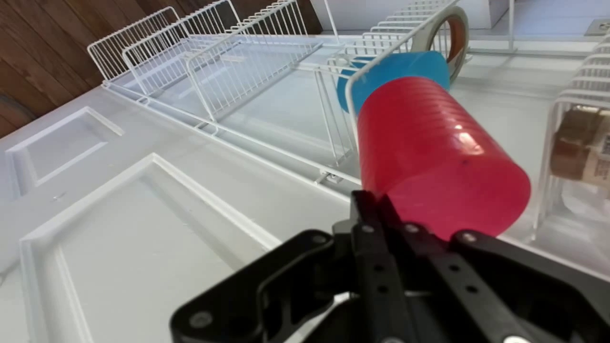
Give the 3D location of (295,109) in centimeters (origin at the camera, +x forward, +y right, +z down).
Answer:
(55.2, -1.9, -10.2)

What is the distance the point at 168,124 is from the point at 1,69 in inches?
27.07

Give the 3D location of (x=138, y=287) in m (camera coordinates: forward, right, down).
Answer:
(0.363, -0.175, 0.118)

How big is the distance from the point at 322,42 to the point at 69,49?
83.7 cm

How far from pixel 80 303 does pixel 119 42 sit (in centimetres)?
99.6

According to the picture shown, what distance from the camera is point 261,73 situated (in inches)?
28.29

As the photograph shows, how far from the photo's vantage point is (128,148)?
64.2cm

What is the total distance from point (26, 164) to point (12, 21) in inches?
18.72

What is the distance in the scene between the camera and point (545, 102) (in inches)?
14.56

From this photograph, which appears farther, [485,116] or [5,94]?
[5,94]

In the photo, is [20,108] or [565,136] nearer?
[565,136]

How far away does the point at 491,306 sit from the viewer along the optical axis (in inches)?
3.17

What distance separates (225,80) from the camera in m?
0.756

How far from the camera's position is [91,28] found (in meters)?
1.078

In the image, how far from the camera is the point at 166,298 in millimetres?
339

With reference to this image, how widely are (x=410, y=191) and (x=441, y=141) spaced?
0.085 feet

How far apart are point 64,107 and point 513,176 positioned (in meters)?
1.230

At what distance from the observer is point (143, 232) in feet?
1.432

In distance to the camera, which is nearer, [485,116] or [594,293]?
[594,293]

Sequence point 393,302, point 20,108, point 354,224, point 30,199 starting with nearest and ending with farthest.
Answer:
point 393,302 → point 354,224 → point 30,199 → point 20,108

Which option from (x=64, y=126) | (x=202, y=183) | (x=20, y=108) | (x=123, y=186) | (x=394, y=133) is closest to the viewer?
(x=394, y=133)

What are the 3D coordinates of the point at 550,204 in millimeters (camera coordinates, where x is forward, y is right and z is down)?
(266, 185, 23)

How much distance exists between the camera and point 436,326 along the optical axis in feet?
0.279
